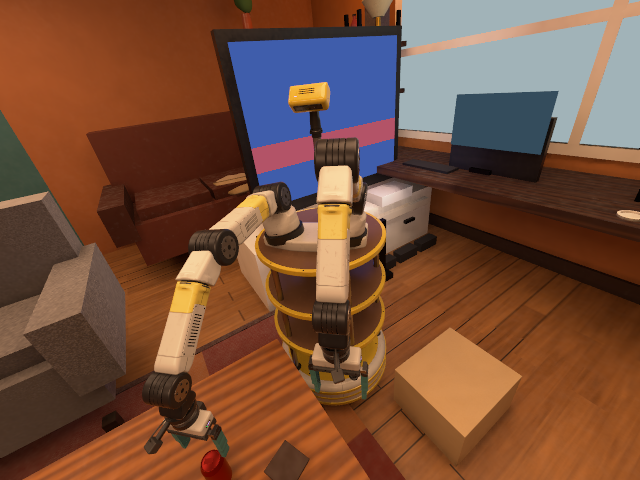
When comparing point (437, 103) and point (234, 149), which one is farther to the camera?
point (234, 149)

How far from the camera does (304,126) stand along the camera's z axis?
6.350ft

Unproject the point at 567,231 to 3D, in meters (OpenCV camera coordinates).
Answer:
(1.814, -0.062, 2.018)

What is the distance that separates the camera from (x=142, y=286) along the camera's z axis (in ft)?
8.468

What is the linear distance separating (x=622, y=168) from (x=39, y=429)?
337.7 cm

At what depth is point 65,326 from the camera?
1.095m

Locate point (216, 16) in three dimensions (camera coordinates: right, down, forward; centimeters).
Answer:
(-112.0, -241.8, 297.8)

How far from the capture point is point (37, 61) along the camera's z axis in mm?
2419

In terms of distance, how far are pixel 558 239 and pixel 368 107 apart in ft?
5.788

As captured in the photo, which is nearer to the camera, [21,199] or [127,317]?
[21,199]

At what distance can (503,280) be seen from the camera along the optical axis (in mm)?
2135

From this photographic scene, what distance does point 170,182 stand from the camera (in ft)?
9.515

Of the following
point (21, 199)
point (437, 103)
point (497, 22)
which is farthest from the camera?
point (437, 103)

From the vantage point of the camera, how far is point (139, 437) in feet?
3.133

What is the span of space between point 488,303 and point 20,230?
278.3 centimetres

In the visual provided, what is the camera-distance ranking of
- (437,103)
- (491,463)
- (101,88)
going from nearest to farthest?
(491,463), (437,103), (101,88)

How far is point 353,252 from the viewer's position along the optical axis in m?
1.061

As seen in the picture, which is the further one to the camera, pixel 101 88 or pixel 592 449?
pixel 101 88

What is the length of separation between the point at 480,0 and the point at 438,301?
2.163 metres

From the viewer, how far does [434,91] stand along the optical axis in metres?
2.464

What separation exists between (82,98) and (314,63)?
7.926ft

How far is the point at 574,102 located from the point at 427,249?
142.2 cm

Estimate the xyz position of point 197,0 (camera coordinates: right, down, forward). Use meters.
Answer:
(-1.266, -2.475, 2.846)
